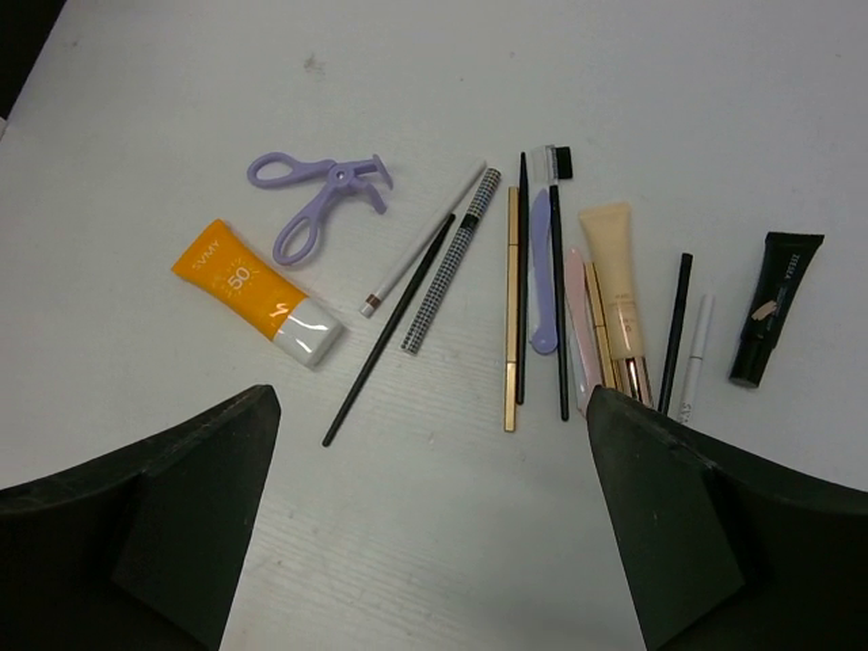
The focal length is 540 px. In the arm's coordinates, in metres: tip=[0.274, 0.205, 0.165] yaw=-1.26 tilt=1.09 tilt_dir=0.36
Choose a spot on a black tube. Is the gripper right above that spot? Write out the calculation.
Black tube: at (776, 305)
Where the gripper would land: (461, 424)
Error right in the image ≈ 0.176 m
Error up in the image ≈ 0.062 m
Image right, in the arm's axes = (cos(yaw), sin(yaw)) = (cos(-1.26), sin(-1.26)) = (0.306, -0.952)
Image up, in the arm's axes = (-sin(yaw), cos(yaw)) = (0.952, 0.306)
Move = error right × image right + error up × image up = 0.176 × (0.306, -0.952) + 0.062 × (0.952, 0.306) = (0.113, -0.149) m
Target = tip + move = (0.274, 0.205) + (0.113, -0.149) = (0.387, 0.056) m
Distance to move = √(0.113² + (-0.149)²) = 0.187 m
Lined up (within 0.02 m)? 0.187 ≥ 0.02, so no
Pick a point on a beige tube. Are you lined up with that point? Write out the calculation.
Beige tube: at (617, 290)
Where the gripper would land: (461, 424)
Error right in the image ≈ 0.094 m
Error up in the image ≈ 0.076 m
Image right, in the arm's axes = (cos(yaw), sin(yaw)) = (cos(-1.26), sin(-1.26)) = (0.306, -0.952)
Image up, in the arm's axes = (-sin(yaw), cos(yaw)) = (0.952, 0.306)
Move = error right × image right + error up × image up = 0.094 × (0.306, -0.952) + 0.076 × (0.952, 0.306) = (0.101, -0.066) m
Target = tip + move = (0.274, 0.205) + (0.101, -0.066) = (0.375, 0.139) m
Distance to move = √(0.101² + (-0.066)²) = 0.121 m
Lined up (within 0.02 m)? 0.121 ≥ 0.02, so no
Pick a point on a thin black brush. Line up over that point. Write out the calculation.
Thin black brush: at (389, 327)
Where the gripper would land: (461, 424)
Error right in the image ≈ -0.042 m
Error up in the image ≈ 0.059 m
Image right, in the arm's axes = (cos(yaw), sin(yaw)) = (cos(-1.26), sin(-1.26)) = (0.306, -0.952)
Image up, in the arm's axes = (-sin(yaw), cos(yaw)) = (0.952, 0.306)
Move = error right × image right + error up × image up = -0.042 × (0.306, -0.952) + 0.059 × (0.952, 0.306) = (0.043, 0.058) m
Target = tip + move = (0.274, 0.205) + (0.043, 0.058) = (0.317, 0.263) m
Distance to move = √(0.043² + 0.058²) = 0.072 m
Lined up before moving (within 0.02 m)? 0.072 ≥ 0.02, so no
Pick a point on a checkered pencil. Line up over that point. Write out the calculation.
Checkered pencil: at (450, 259)
Where the gripper would land: (461, 424)
Error right in the image ≈ -0.004 m
Error up in the image ≈ 0.099 m
Image right, in the arm's axes = (cos(yaw), sin(yaw)) = (cos(-1.26), sin(-1.26)) = (0.306, -0.952)
Image up, in the arm's axes = (-sin(yaw), cos(yaw)) = (0.952, 0.306)
Move = error right × image right + error up × image up = -0.004 × (0.306, -0.952) + 0.099 × (0.952, 0.306) = (0.093, 0.034) m
Target = tip + move = (0.274, 0.205) + (0.093, 0.034) = (0.367, 0.239) m
Distance to move = √(0.093² + 0.034²) = 0.099 m
Lined up before moving (within 0.02 m)? 0.099 ≥ 0.02, so no
